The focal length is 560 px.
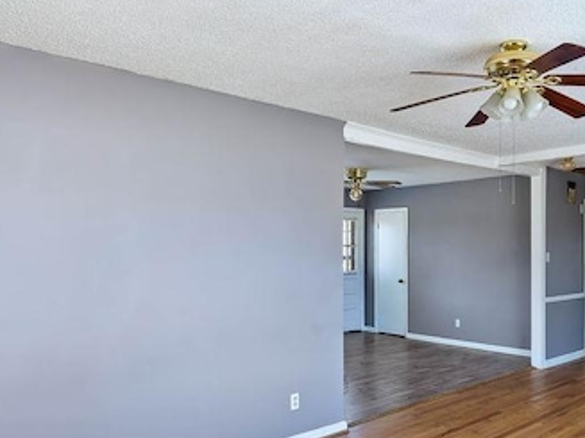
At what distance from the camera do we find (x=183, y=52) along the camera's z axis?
3055 mm

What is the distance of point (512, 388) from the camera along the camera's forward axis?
5141 millimetres

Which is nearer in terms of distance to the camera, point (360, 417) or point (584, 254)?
point (360, 417)

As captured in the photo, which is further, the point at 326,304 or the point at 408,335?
the point at 408,335

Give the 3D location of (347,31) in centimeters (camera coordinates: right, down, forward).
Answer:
(27, -86, 263)

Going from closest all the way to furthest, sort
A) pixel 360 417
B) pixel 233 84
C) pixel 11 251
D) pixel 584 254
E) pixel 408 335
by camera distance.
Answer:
1. pixel 11 251
2. pixel 233 84
3. pixel 360 417
4. pixel 584 254
5. pixel 408 335

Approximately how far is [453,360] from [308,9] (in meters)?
5.22

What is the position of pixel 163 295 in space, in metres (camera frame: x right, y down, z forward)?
(-0.73, 0.46, 3.43)

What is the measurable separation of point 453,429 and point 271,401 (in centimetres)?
142

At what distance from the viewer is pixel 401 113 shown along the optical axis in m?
4.02

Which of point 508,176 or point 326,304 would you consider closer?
point 326,304

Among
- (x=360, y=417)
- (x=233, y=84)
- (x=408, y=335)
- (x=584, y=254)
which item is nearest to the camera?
(x=233, y=84)

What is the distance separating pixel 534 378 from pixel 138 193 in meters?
4.40

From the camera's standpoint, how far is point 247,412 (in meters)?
3.70

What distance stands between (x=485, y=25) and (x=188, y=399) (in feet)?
8.72

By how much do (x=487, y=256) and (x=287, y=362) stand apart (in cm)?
417

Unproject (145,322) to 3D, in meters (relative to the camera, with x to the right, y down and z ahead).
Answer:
(-0.81, 0.60, 3.36)

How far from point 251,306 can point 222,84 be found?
1.41 m

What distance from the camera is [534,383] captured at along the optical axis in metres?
5.31

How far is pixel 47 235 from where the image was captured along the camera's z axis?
3.09 metres

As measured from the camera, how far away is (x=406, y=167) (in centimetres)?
643

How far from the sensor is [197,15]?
2.58 metres

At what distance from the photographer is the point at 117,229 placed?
3.30 m
